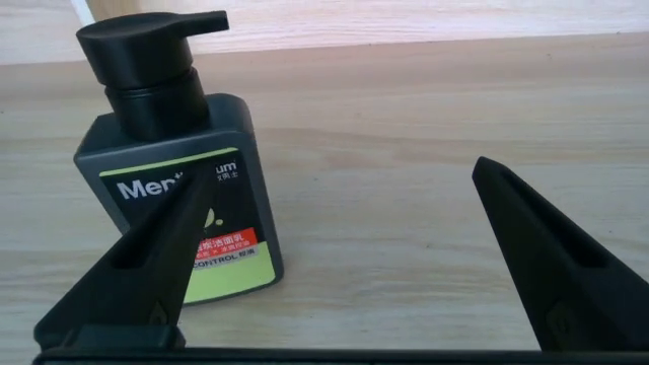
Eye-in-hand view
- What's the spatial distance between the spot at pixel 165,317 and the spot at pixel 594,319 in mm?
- roughly 93 millimetres
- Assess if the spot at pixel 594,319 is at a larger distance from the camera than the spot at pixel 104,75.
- nope
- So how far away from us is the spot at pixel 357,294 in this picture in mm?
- roughly 176 millimetres
